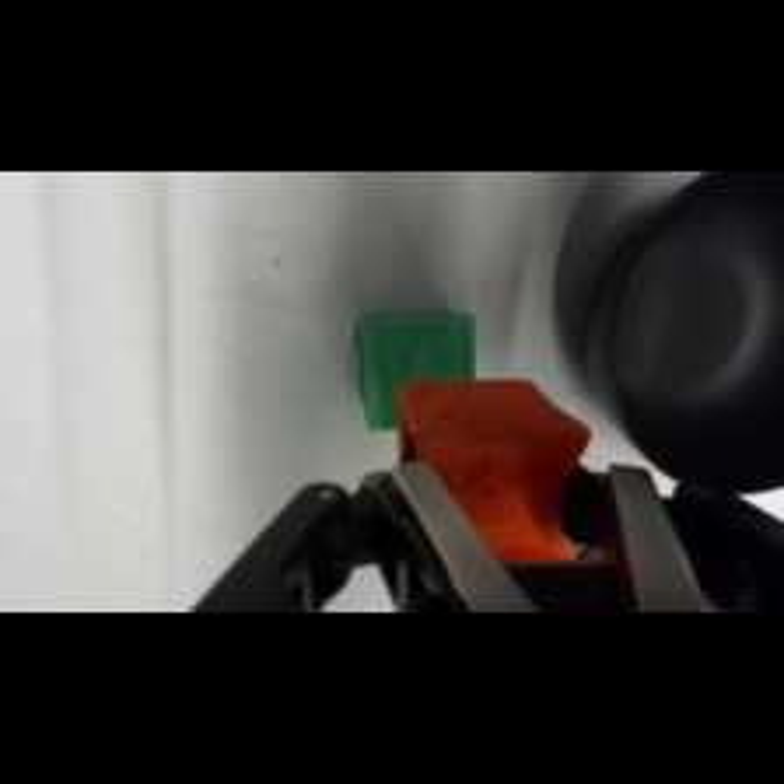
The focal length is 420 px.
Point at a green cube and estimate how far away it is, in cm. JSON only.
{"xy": [414, 358], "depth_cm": 20.6}
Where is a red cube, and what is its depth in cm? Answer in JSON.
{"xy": [488, 460], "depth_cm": 12.6}
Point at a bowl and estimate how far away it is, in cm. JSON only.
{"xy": [673, 323], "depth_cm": 27.0}
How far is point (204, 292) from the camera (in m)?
0.239
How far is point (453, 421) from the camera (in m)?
0.135
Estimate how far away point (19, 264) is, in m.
0.226
